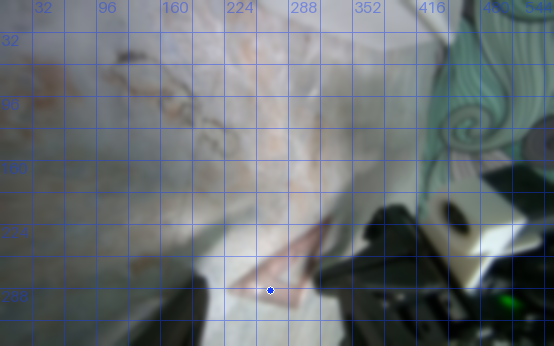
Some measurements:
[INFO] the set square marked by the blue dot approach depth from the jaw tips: 2.6 cm
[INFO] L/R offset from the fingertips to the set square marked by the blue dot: left by 0.2 cm
